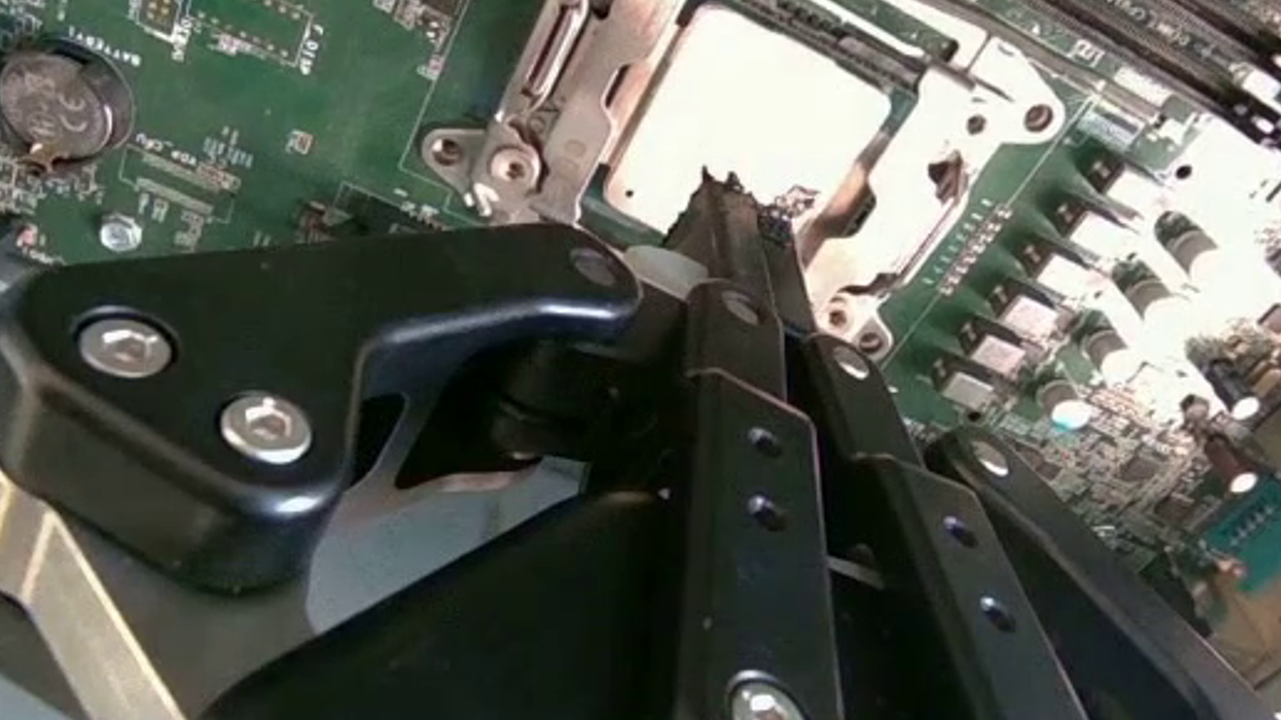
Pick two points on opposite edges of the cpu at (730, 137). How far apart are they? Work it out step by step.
True size ≈ 3.7 cm
Opposite edges: (651, 91), (825, 193)
Apparent size = √((825 − 651)² + (193 − 91)²) = 202 px
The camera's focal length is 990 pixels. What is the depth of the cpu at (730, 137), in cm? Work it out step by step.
Depth = focal length × true size / apparent size = 990 × 3.7 / 202 = 18.1 cm
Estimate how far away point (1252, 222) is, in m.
0.19
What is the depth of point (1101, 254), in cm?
18.8
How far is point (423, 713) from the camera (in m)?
0.06
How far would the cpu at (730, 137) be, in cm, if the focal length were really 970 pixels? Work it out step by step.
Depth = focal length × true size / apparent size = 970 × 3.7 / 202 = 17.8 cm
